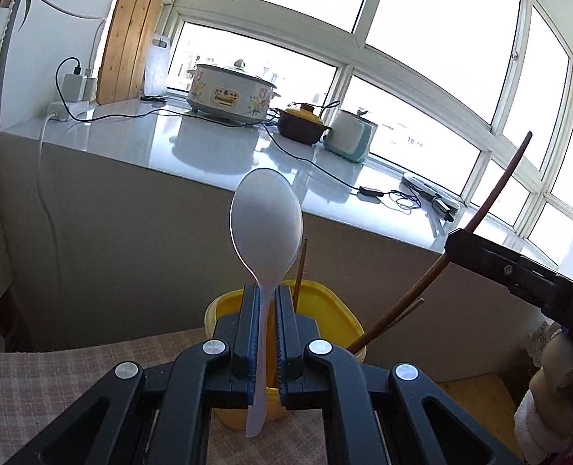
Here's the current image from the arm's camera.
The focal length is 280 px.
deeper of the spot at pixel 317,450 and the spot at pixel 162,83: The spot at pixel 162,83
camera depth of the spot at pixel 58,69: 297mm
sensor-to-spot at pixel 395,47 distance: 886mm
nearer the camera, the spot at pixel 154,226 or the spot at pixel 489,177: The spot at pixel 154,226
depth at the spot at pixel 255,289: 110mm
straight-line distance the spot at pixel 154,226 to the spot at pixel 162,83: 752mm
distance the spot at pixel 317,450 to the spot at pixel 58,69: 682mm
